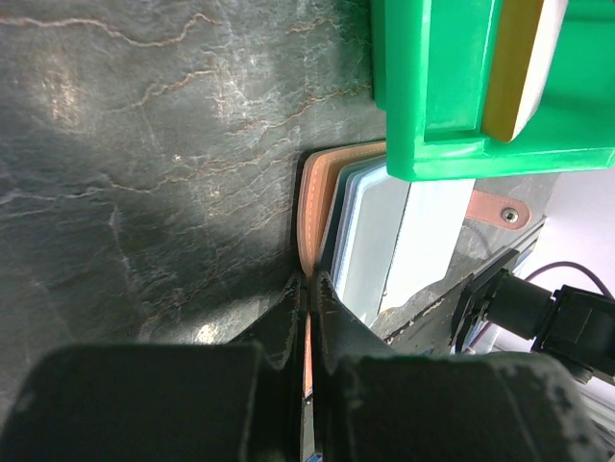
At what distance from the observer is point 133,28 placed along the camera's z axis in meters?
0.07

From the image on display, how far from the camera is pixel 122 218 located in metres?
0.09

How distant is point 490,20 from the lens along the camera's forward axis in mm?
101

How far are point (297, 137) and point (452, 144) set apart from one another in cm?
4.8

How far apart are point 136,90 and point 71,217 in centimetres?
3.0

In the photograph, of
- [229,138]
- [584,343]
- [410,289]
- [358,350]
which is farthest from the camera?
[584,343]

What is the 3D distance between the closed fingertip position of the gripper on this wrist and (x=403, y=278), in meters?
0.08

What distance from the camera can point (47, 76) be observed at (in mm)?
67

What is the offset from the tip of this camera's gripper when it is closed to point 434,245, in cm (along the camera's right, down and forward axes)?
(7.7, -1.1, 8.2)

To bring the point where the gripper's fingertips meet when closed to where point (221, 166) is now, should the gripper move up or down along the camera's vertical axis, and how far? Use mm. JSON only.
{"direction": "up", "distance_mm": 38}

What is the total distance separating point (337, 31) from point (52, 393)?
0.12 m

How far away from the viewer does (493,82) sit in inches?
4.31

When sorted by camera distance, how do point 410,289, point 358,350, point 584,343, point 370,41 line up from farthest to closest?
point 584,343
point 410,289
point 370,41
point 358,350

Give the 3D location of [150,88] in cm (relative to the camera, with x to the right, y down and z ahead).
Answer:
(-3.5, -3.1, 8.1)

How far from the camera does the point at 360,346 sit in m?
0.08

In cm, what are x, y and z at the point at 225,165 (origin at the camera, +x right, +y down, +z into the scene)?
(-2.4, -1.9, 10.4)

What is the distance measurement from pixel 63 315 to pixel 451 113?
11.7cm

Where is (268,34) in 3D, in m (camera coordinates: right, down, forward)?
(-0.012, -0.052, 0.099)

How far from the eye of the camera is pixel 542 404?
3.2 cm

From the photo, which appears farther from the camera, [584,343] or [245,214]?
[584,343]

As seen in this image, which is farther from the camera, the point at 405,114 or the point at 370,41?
the point at 370,41

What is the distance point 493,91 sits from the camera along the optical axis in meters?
0.11

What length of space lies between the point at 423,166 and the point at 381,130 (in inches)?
1.80

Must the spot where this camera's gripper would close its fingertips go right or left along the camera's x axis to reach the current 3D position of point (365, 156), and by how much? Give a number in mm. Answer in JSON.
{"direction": "right", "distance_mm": 23}

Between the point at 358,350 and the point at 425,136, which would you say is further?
the point at 425,136

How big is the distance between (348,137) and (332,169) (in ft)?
0.06

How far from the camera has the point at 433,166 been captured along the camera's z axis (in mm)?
117
